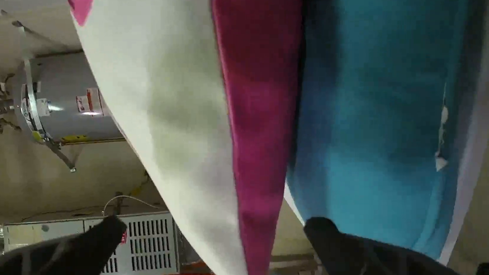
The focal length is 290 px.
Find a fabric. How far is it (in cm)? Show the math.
Pixel: (373, 166)
Edges: (305, 51), (460, 61)
Apparent size = sqrt((460 - 305)**2 + (61 - 51)**2) = 155 px
Physical size ~ 7.9 cm
Depth = focal length * physical size / apparent size = 290 * 7.9 / 155 = 14.8 cm
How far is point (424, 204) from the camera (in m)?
0.142
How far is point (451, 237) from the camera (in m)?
0.174
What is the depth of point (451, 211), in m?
0.151
